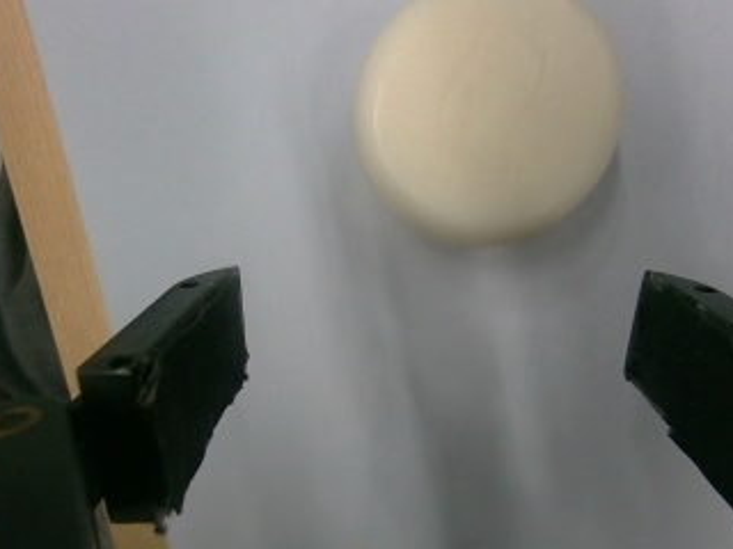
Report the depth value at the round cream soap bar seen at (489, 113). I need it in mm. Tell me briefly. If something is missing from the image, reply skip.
Looks like 114 millimeters.
